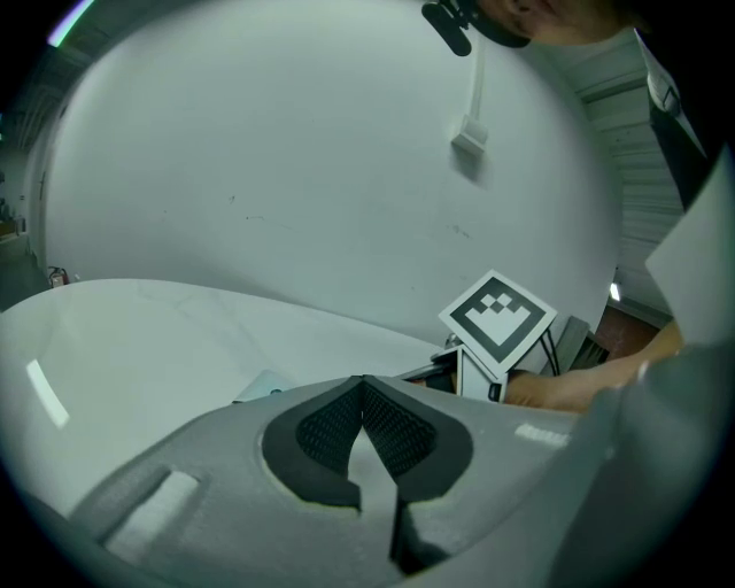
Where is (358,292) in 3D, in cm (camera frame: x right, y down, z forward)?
(-1.9, 0.3, 44.4)

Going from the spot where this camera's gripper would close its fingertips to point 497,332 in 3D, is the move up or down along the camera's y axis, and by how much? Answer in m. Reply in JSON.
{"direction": "up", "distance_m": 0.026}

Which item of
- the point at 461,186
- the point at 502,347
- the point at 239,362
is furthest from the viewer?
the point at 461,186

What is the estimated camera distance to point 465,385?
9.6cm

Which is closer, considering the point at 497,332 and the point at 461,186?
the point at 497,332

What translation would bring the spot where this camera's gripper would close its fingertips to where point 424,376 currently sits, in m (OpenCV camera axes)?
(0.039, 0.015, 0.019)

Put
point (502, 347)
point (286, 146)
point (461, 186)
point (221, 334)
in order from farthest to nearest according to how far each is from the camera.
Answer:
1. point (461, 186)
2. point (286, 146)
3. point (221, 334)
4. point (502, 347)

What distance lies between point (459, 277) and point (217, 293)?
2.077 feet

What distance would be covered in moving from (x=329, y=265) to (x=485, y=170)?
0.514m

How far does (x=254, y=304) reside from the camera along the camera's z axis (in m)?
0.358

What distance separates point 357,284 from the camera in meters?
0.437

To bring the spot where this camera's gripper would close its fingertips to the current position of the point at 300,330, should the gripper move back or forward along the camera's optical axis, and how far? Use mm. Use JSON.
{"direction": "forward", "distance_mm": 224}

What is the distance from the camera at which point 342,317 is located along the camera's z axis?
0.453 m

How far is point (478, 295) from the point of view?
0.398 ft

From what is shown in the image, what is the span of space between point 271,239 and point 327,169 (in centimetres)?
21.1

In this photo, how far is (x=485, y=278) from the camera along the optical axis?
0.415 feet

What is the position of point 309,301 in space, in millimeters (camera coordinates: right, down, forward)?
(-147, 26, 436)

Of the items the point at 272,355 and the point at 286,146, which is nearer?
the point at 272,355

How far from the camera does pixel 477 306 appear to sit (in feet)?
0.384

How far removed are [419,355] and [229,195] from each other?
24.20 inches

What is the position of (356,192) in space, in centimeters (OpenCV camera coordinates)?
(-2.3, -23.0, 37.2)

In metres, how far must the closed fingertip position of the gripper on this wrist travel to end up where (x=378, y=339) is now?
0.305

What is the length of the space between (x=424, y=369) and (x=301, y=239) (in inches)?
14.84

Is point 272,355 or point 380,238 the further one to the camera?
point 380,238

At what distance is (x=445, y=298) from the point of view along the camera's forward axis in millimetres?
476

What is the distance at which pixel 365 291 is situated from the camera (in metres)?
0.445

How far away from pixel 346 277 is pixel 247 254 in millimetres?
257
